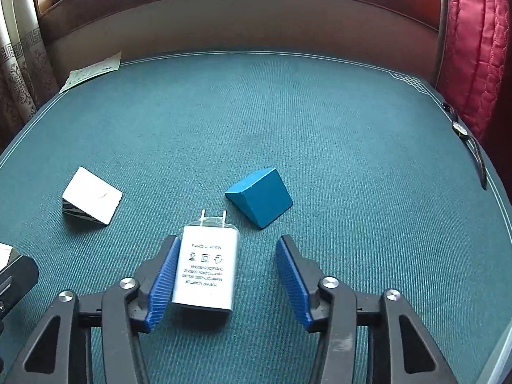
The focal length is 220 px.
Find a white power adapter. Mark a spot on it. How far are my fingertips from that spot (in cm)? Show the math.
Where the fingertips would meet: at (232, 243), depth ~ 12.9 cm
White power adapter: at (206, 271), depth ~ 10.0 cm
Forward = object depth - fingertip depth = 10.0 - 12.9 = -2.9 cm
Right of the fingertips ~ -1.3 cm
Down from the fingertips ~ 0.6 cm
Total distance = sqrt(forward**2 + right**2 + down**2) = sqrt((-2.9)**2 + (-1.3)**2 + 0.6**2) = 3.2 cm
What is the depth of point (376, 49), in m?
0.329
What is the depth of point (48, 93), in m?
0.479
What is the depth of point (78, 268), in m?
0.121
